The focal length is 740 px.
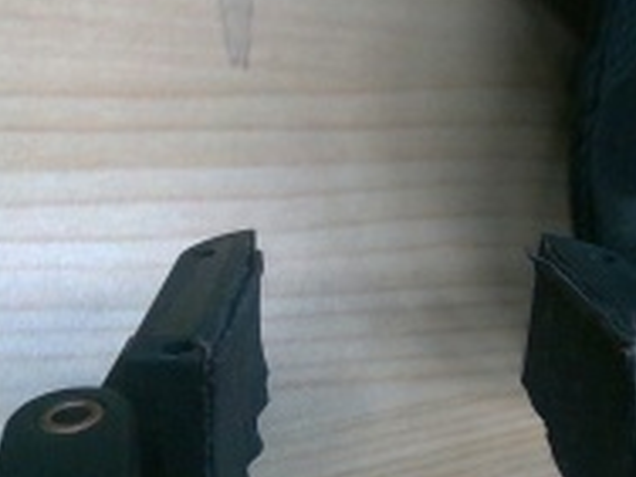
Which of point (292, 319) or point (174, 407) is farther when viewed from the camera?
point (292, 319)

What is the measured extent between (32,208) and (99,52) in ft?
0.155

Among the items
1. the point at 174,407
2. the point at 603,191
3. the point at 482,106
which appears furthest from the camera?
the point at 482,106

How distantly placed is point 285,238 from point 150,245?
29 mm

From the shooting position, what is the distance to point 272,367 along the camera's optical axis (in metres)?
0.147

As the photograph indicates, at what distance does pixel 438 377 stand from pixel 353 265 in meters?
0.031

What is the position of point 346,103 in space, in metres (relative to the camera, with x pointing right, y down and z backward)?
(0.007, -0.034, -0.188)

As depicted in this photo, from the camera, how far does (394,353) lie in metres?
0.154

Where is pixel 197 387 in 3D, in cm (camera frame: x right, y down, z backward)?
(-1.2, 1.5, -7.3)

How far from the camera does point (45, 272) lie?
0.486 feet

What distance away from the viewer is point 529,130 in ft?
0.640

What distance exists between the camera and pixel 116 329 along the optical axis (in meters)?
0.145

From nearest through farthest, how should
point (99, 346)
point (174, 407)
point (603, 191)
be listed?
point (174, 407) < point (603, 191) < point (99, 346)

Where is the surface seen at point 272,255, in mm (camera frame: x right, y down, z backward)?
(-10, 4, -161)

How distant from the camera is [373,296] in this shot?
0.524ft

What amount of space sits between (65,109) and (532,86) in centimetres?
12.3

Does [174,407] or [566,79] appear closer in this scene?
[174,407]

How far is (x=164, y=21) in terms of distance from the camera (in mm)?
191

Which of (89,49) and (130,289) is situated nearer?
(130,289)

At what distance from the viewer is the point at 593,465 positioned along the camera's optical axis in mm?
81

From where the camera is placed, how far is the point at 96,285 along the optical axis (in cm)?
14.9

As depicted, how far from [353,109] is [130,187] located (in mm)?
60
